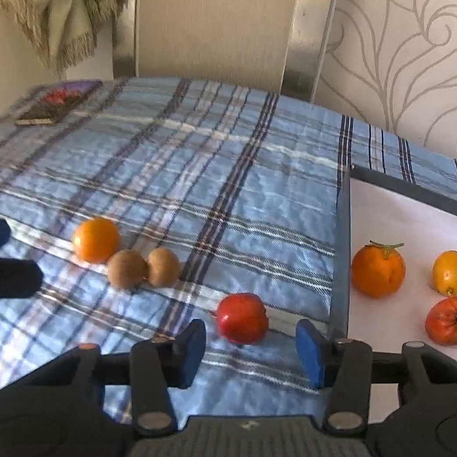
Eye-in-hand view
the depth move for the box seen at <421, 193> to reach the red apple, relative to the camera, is closer
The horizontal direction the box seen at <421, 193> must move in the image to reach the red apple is left.
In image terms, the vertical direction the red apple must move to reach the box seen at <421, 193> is up.
